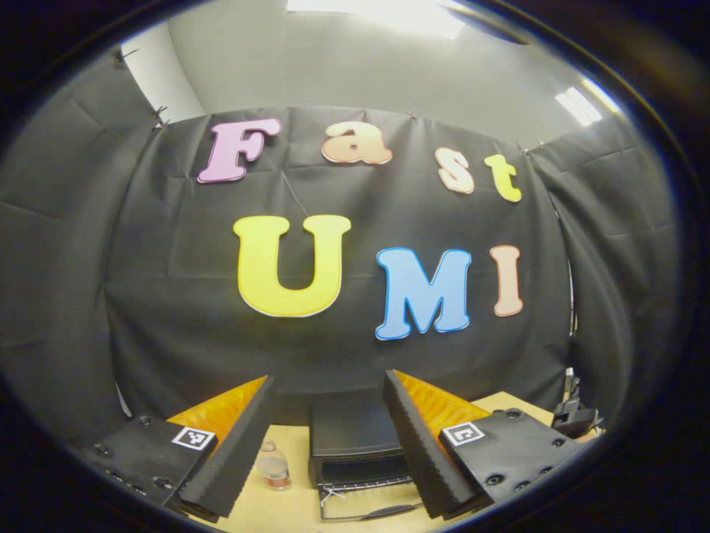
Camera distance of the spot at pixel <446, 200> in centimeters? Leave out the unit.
79.4
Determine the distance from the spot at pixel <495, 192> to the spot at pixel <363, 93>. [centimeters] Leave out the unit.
156.3
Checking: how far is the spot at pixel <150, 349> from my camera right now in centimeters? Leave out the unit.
49.5
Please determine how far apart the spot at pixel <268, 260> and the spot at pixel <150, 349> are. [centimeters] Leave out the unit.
52.5
